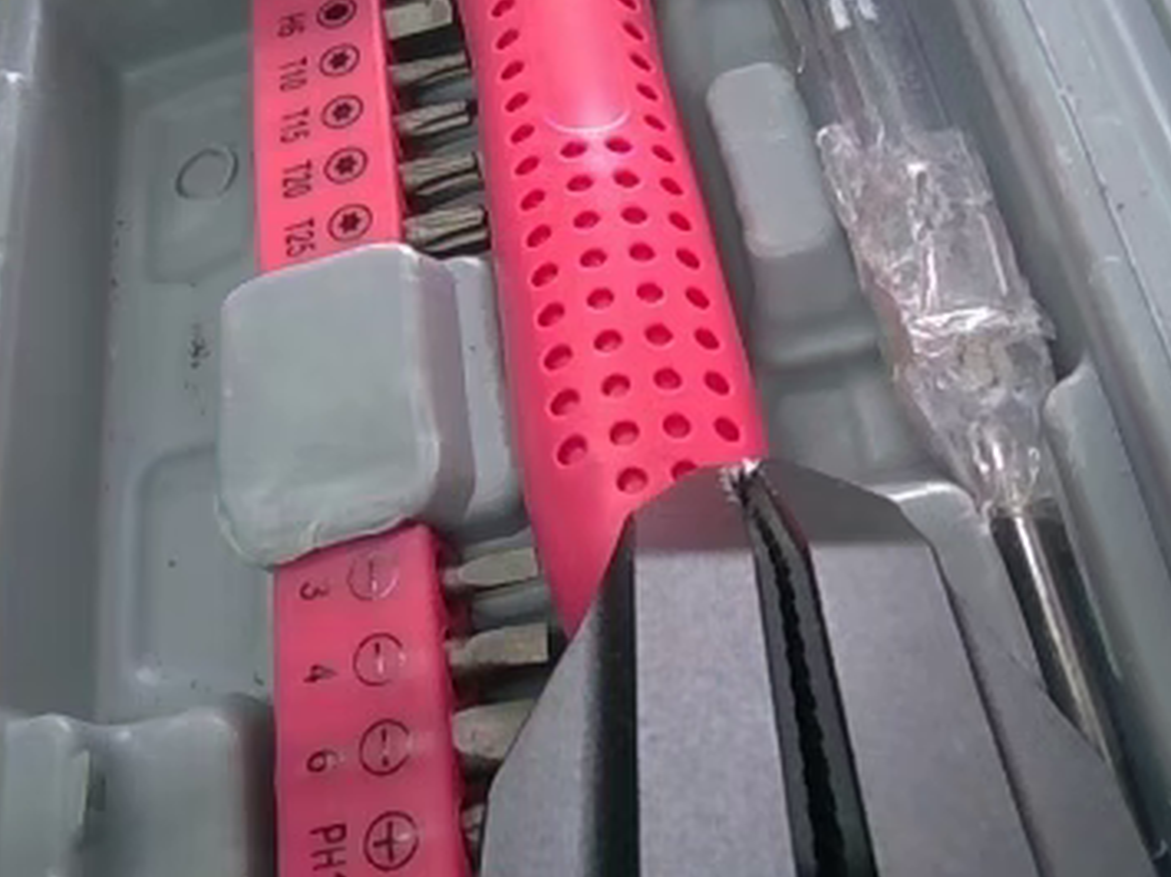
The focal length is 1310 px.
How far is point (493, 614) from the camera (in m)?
0.119
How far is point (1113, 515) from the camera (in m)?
0.104
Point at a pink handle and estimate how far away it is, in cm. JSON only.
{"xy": [628, 370], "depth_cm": 11.5}
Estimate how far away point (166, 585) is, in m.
0.134
